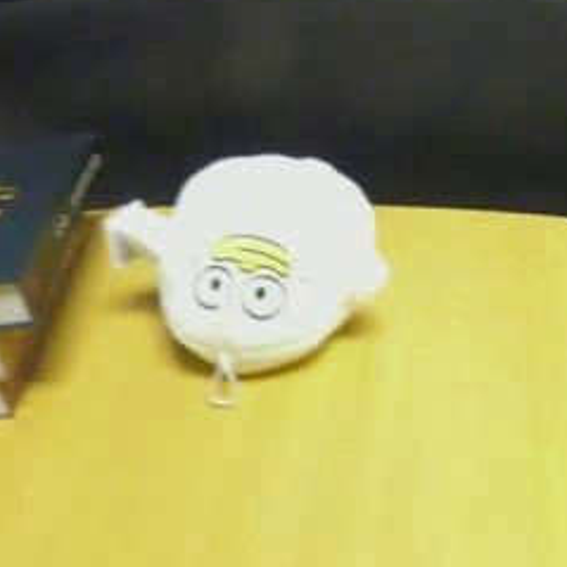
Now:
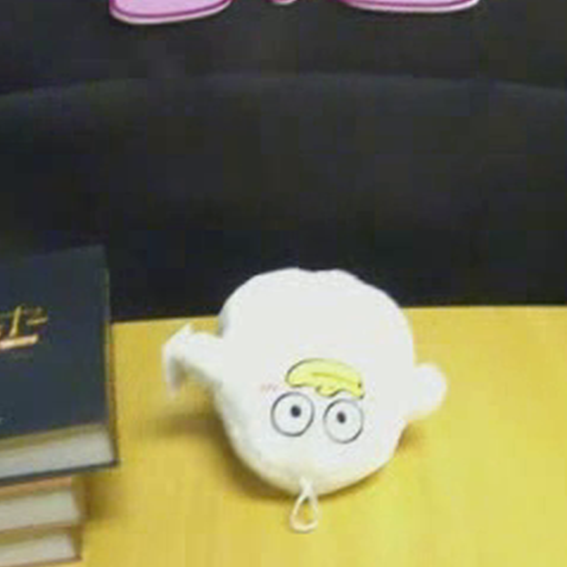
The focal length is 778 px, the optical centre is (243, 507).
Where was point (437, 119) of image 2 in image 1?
[462, 22]
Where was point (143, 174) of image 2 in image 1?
[162, 71]
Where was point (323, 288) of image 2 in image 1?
[294, 174]
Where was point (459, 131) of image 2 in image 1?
[486, 35]
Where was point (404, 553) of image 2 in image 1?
[310, 440]
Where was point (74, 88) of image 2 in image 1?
out of view
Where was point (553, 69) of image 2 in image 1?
out of view
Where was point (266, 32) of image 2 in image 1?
out of view
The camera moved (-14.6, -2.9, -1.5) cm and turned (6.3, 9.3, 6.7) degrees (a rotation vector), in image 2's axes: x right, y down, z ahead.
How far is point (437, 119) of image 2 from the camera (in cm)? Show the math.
Same point in image 1: (462, 22)
Lens distortion: too large to triangulate
Estimated depth ≈ 67.1 cm
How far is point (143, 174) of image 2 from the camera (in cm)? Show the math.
Same point in image 1: (162, 71)
Lens distortion: too large to triangulate
Estimated depth ≈ 70.1 cm
